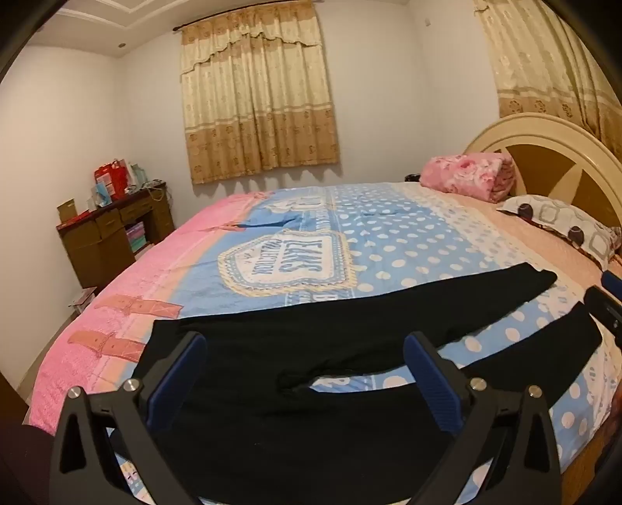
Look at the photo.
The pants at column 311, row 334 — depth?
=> about 34.0 cm
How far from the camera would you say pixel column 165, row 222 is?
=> about 215.9 cm
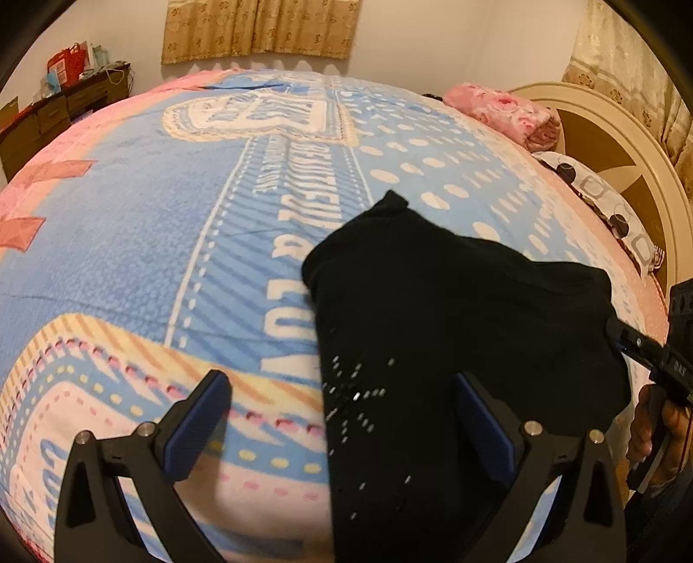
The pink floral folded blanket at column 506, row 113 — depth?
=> about 78.1 cm
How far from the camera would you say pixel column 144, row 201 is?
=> about 17.1 cm
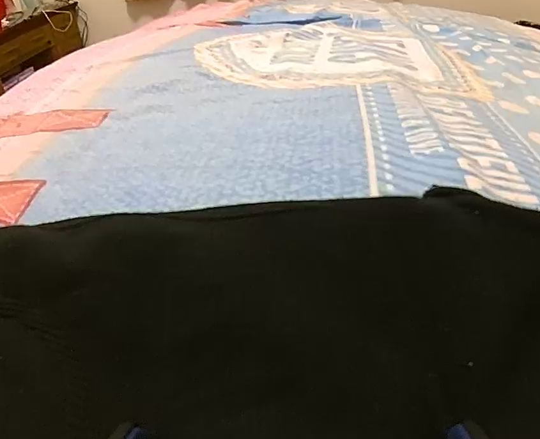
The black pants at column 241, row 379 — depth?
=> about 10.1 cm
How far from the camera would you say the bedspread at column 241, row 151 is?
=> about 24.1 cm
